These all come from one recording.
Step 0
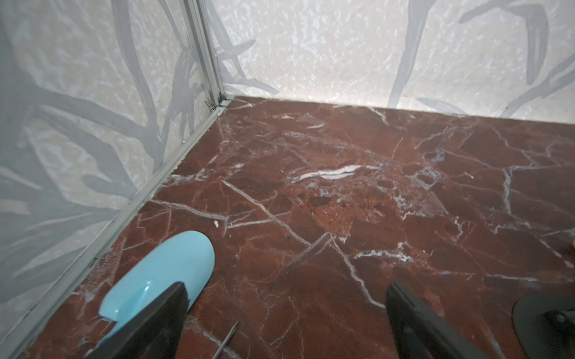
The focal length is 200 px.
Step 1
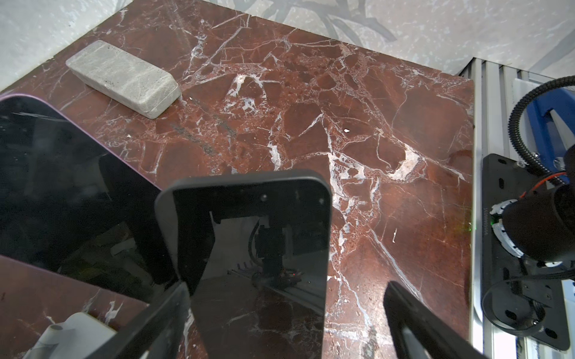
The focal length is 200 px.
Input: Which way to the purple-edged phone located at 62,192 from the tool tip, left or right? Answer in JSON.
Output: {"result": "left"}
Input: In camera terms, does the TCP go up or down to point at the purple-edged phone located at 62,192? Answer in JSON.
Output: {"result": "up"}
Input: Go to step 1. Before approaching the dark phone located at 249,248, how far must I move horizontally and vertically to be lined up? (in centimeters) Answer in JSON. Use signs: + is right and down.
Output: {"right_cm": -1.7, "down_cm": -2.2}
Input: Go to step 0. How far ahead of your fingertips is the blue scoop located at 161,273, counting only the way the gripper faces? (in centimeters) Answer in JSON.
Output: {"result_cm": 5.9}
